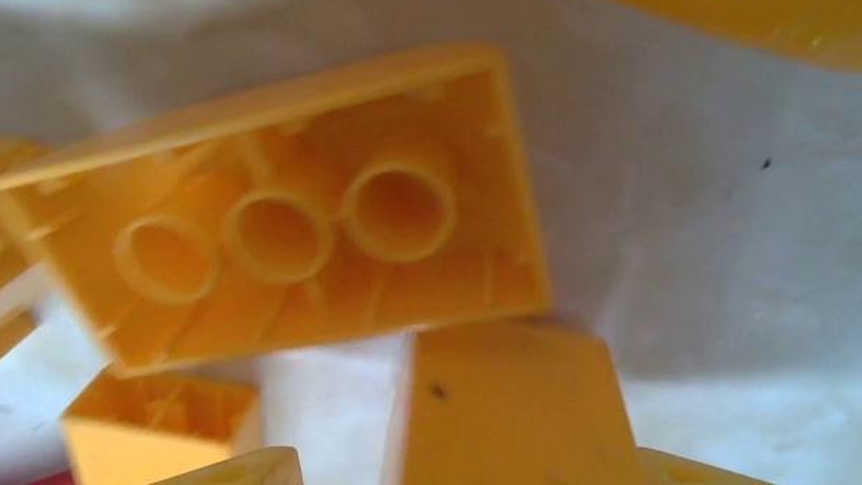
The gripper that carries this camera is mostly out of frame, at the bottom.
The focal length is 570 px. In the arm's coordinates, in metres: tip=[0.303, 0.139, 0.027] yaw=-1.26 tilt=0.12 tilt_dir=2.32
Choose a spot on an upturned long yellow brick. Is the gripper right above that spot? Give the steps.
Upturned long yellow brick: pixel (280, 220)
Going straight down, the gripper lands at: (467, 395)
Error right in the picture ≈ -0.025 m
Error up in the picture ≈ 0.045 m
Picture right, in the arm's axes = (cos(yaw), sin(yaw)) = (cos(-1.26), sin(-1.26)) = (0.306, -0.952)
Picture up, in the arm's axes = (-sin(yaw), cos(yaw)) = (0.952, 0.306)
Move = error right * picture right + error up * picture up = -0.025 * (0.306, -0.952) + 0.045 * (0.952, 0.306) = (0.035, 0.038) m
Target = tip + move = (0.303, 0.139) + (0.035, 0.038) = (0.338, 0.177) m
Distance to move = sqrt(0.035^2 + 0.038^2) = 0.052 m
Lined up (within 0.02 m)? 0.052 >= 0.02, so no
